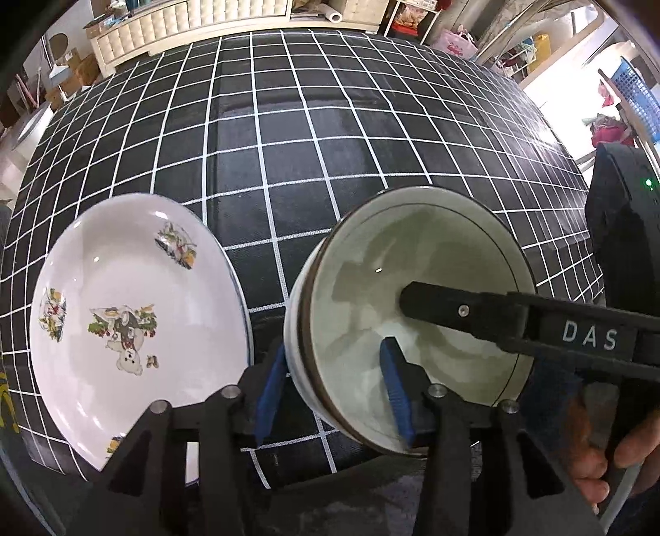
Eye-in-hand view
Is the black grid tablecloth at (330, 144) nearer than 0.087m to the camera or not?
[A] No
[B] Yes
[A]
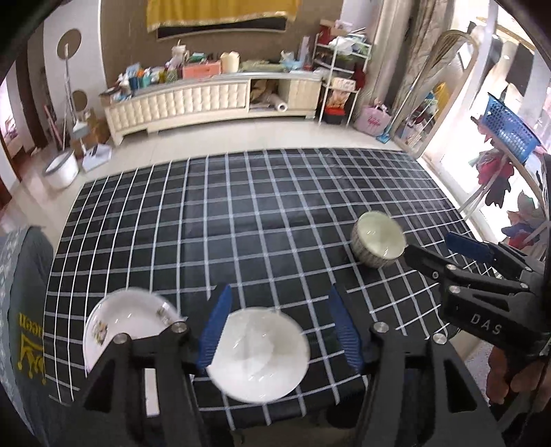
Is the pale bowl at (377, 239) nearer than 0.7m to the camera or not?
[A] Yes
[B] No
[A]
